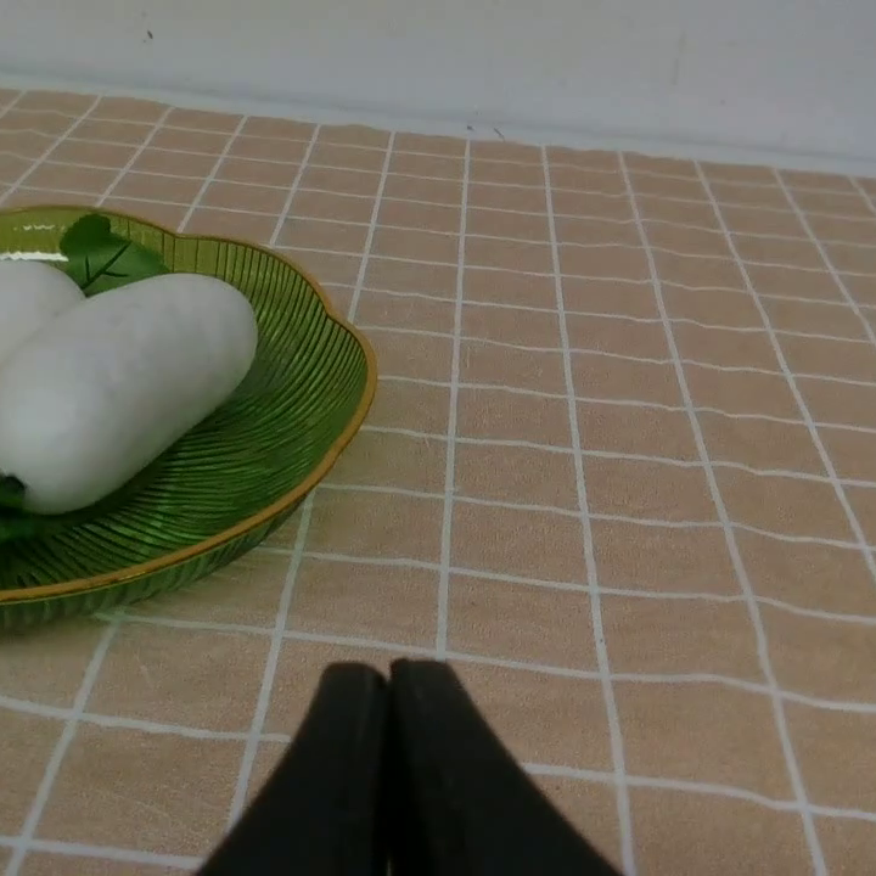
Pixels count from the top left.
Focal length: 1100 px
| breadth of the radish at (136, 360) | 52mm. |
